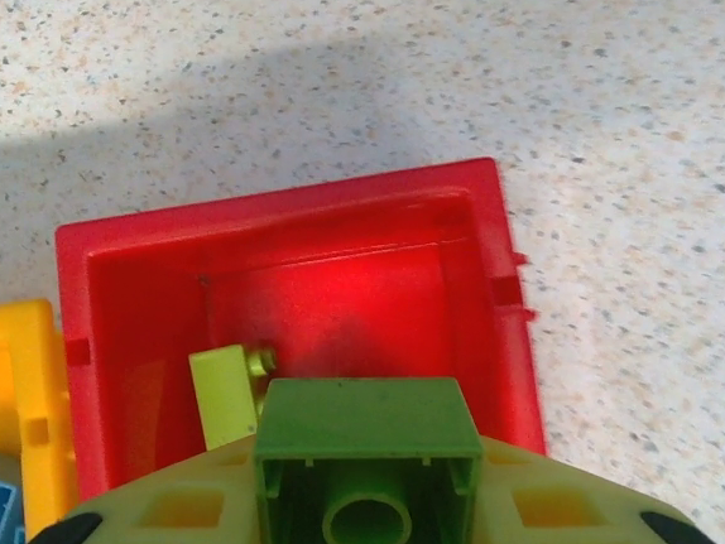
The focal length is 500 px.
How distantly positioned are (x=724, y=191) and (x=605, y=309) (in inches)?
2.68

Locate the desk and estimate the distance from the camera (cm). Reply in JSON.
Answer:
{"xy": [635, 120], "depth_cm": 20.2}

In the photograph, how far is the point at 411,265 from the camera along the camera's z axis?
200 mm

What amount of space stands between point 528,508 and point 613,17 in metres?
0.21

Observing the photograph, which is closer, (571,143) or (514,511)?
(514,511)

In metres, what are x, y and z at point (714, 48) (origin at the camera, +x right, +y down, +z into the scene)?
(0.144, -0.092, 0.203)

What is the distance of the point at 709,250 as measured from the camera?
19.7cm

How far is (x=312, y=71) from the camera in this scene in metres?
0.21

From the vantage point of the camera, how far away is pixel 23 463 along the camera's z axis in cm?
12.6

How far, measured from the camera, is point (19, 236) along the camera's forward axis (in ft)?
0.70

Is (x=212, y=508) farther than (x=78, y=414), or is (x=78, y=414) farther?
(x=78, y=414)

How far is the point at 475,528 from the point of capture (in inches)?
2.64

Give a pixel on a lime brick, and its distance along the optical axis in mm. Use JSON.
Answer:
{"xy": [225, 398], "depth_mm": 167}

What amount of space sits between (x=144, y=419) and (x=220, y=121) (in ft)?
0.42

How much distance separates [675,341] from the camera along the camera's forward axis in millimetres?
195

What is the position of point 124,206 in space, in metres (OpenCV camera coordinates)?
(-0.103, -0.028, 0.211)

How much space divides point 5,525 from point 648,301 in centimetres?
25.9

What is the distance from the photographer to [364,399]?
7.7cm

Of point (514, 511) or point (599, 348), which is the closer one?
point (514, 511)

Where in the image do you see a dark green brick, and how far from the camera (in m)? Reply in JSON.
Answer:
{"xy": [368, 455], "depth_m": 0.067}

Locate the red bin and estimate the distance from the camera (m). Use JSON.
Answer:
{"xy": [282, 215], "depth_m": 0.129}
